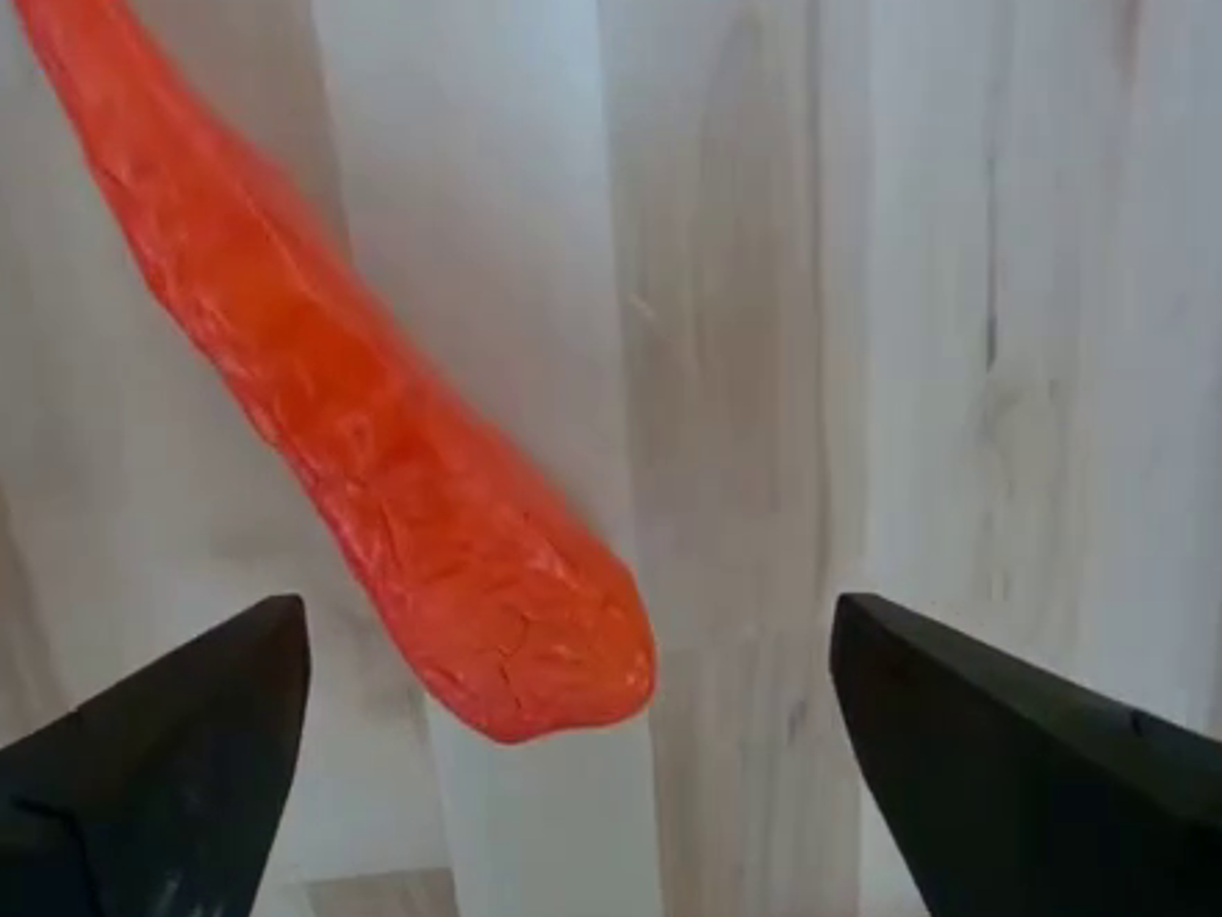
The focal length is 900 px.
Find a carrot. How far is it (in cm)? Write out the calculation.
Location: (339, 422)
Endpoints: (50, 82), (611, 725)
Span in the image = sqrt((611 - 50)^2 + (725 - 82)^2) = 853 px
True span ≈ 12.5 cm
Distance from the camera = focal length * true span / span in the image = 900 * 12.5 / 853 = 13.2 cm
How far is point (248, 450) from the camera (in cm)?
15.8
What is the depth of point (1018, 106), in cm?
14.8
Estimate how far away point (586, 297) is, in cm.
15.4
